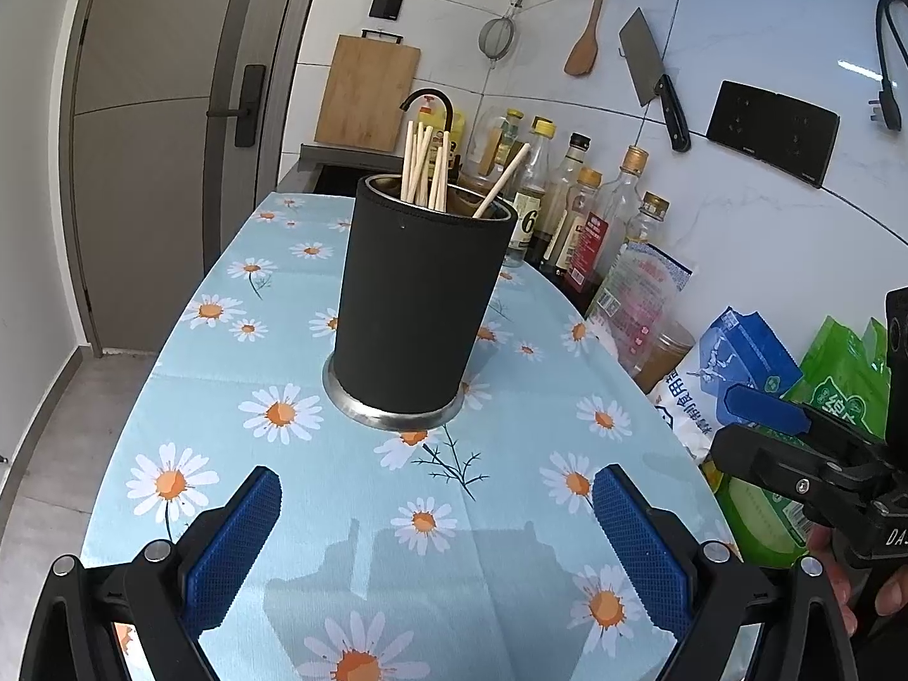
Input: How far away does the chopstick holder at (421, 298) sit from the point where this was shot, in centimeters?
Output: 23.0cm.
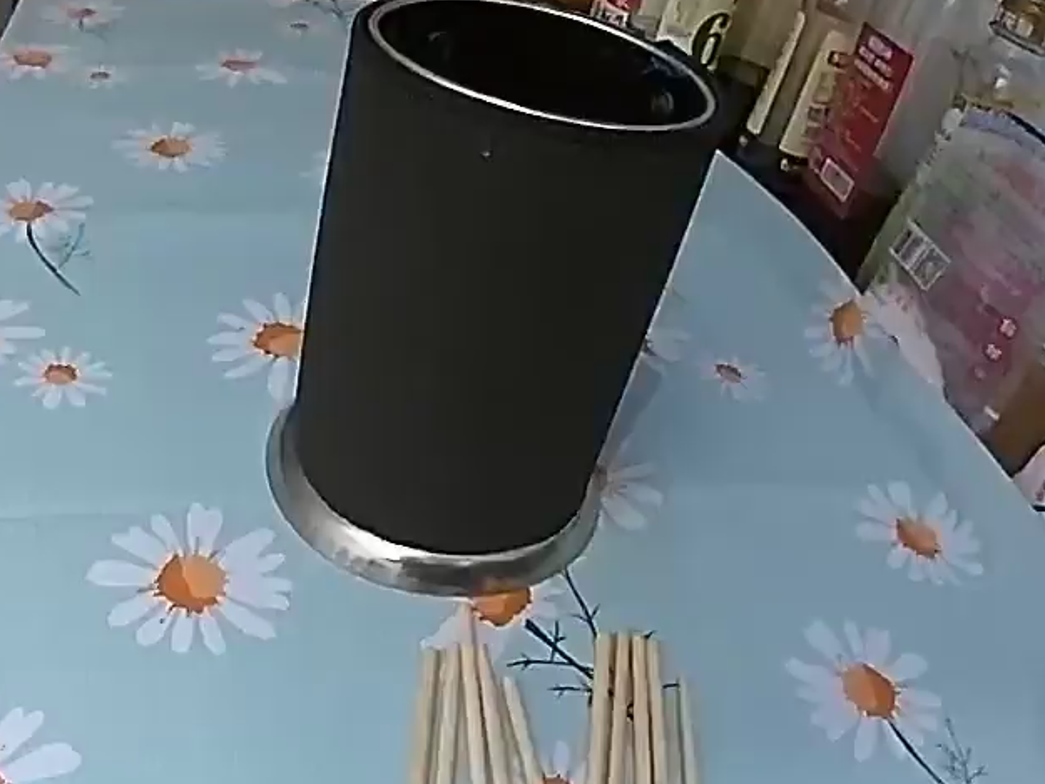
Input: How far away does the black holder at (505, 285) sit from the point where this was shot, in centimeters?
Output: 26.0cm.
